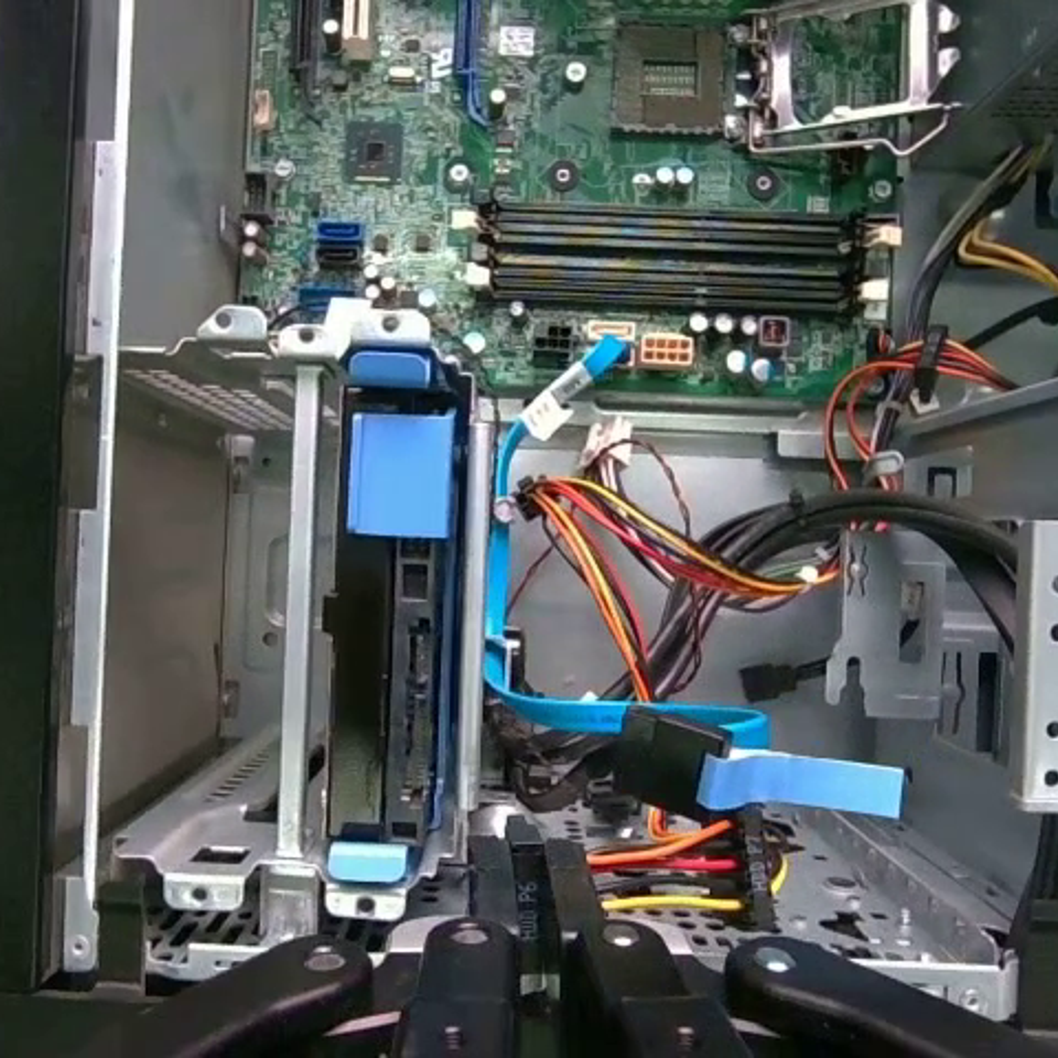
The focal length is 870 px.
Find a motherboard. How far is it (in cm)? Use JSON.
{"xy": [521, 170], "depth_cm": 32.7}
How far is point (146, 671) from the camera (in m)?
0.256
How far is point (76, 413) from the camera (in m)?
0.179
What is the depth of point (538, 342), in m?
0.321
